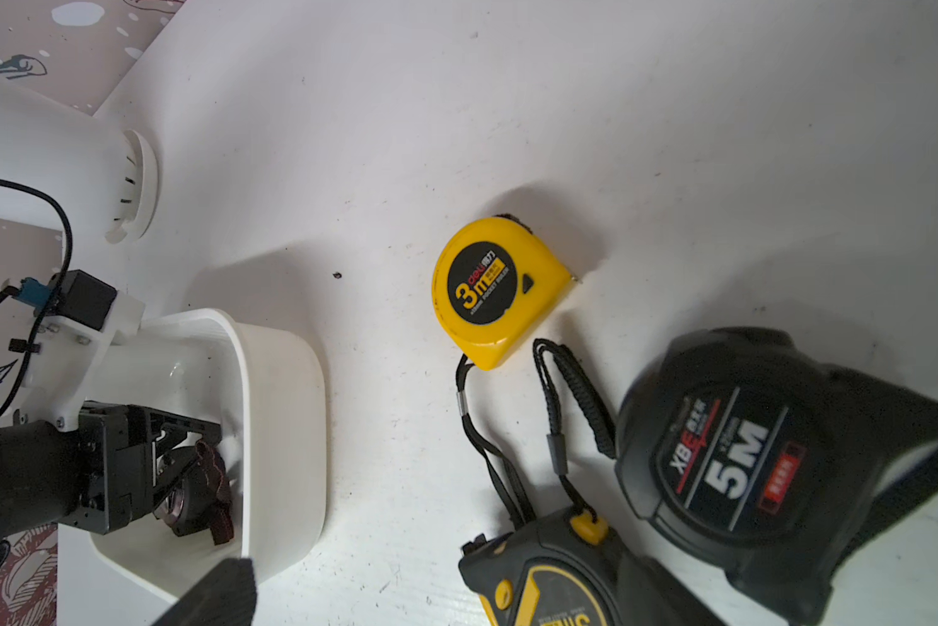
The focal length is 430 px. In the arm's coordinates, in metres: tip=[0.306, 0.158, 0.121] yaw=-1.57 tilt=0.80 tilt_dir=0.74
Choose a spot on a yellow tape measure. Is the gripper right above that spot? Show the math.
Yellow tape measure: pixel (501, 279)
Spot straight below the gripper: (575, 488)
Error right in the image ≈ -0.025 m
Error up in the image ≈ 0.083 m
Image right, in the arm's axes = (cos(yaw), sin(yaw)) = (cos(-1.57), sin(-1.57)) = (0.001, -1.000)
Image up, in the arm's axes = (-sin(yaw), cos(yaw)) = (1.000, 0.001)
Move = error right × image right + error up × image up = -0.025 × (0.001, -1.000) + 0.083 × (1.000, 0.001) = (0.083, 0.025) m
Target = tip + move = (0.306, 0.158) + (0.083, 0.025) = (0.389, 0.183) m
Distance to move = √(0.083² + 0.025²) = 0.087 m
Lined up (within 0.02 m)? 0.087 ≥ 0.02, so no
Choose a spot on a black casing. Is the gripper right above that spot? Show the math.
Black casing: pixel (870, 421)
Spot straight below the gripper: (575, 488)
Error right in the image ≈ 0.086 m
Error up in the image ≈ 0.032 m
Image right, in the arm's axes = (cos(yaw), sin(yaw)) = (cos(-1.57), sin(-1.57)) = (0.001, -1.000)
Image up, in the arm's axes = (-sin(yaw), cos(yaw)) = (1.000, 0.001)
Move = error right × image right + error up × image up = 0.086 × (0.001, -1.000) + 0.032 × (1.000, 0.001) = (0.032, -0.086) m
Target = tip + move = (0.306, 0.158) + (0.032, -0.086) = (0.338, 0.072) m
Distance to move = √(0.032² + (-0.086)²) = 0.092 m
Lined up (within 0.02 m)? 0.092 ≥ 0.02, so no
